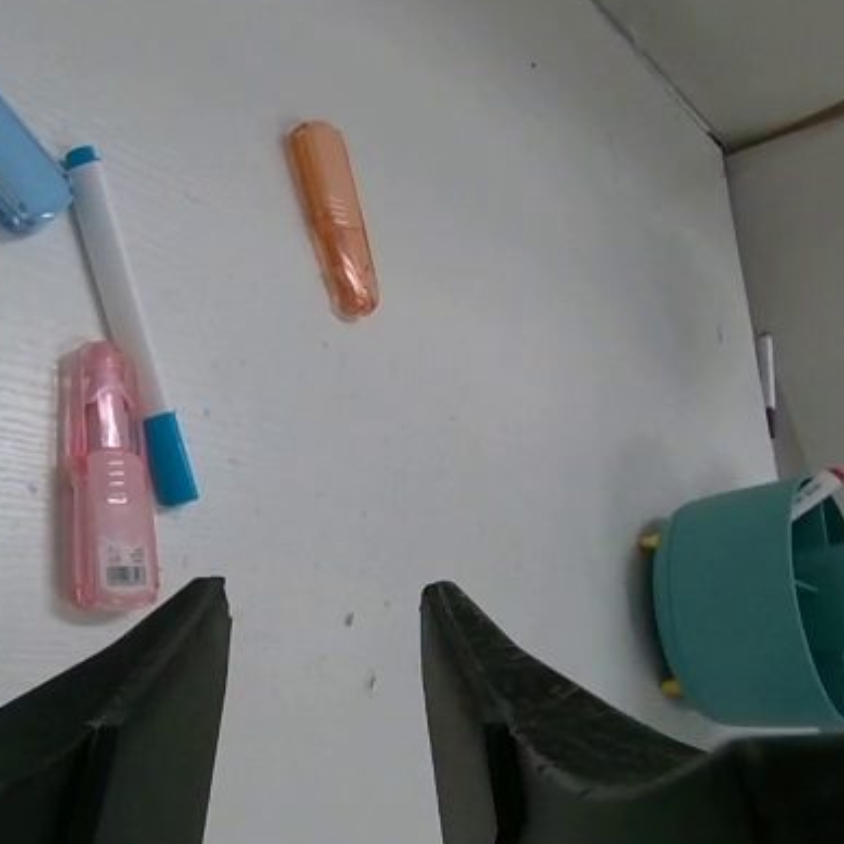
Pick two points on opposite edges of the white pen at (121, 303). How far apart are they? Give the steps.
Physical size ≈ 12.2 cm
Edges: (77, 148), (180, 504)
Size in the image = √((180 - 77)² + (504 - 148)²) = 371 px
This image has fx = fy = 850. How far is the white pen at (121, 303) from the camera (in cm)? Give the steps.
Distance = focal length × physical size / size in the image = 850 × 12.2 / 371 = 28.0 cm
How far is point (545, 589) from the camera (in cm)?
44.7
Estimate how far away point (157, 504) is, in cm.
28.2
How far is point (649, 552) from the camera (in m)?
0.545
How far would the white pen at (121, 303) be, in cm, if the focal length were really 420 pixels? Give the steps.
Distance = focal length × physical size / size in the image = 420 × 12.2 / 371 = 13.8 cm
